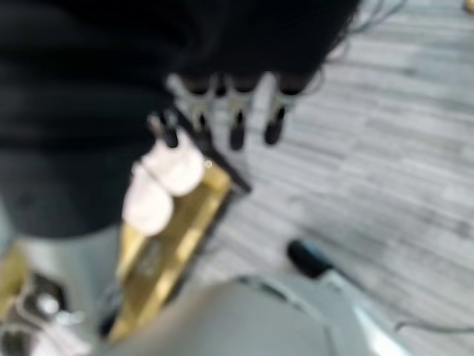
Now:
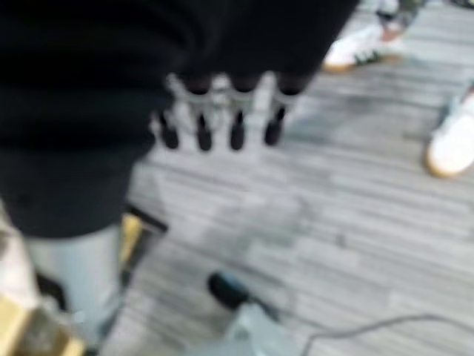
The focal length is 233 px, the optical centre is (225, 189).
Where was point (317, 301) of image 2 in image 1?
[416, 290]
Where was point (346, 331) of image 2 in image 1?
[448, 329]
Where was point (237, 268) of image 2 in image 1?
[321, 239]
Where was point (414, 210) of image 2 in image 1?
out of view
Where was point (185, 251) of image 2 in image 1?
[267, 214]
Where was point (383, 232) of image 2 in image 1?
out of view
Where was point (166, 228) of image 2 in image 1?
[249, 189]
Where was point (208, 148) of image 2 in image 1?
moved
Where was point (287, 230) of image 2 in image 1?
[390, 208]
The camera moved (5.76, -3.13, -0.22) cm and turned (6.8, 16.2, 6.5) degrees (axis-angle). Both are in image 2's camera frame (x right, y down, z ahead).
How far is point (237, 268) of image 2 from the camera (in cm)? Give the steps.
Match in image 1: (321, 239)
Lens distortion: small
Corrected for the turn = (321, 239) rotated by (-6.8, -16.2, -6.5) degrees = (258, 257)
Parallax in x = 258 - 237 = 21 px
Pixels from centre = 258 - 225 = 33 px
Depth = (focal length * move right - pixels from centre * move ahead) / parallax = (233 * 5.76 - 33 * (-0.22)) / 21 = (1342.08 - (-7.26)) / 21 = 1349.34 / 21 = 64.3 cm
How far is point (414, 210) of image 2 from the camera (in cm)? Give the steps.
Match in image 1: out of view, so can't triangulate
Depth by eye ~ 59.8 cm
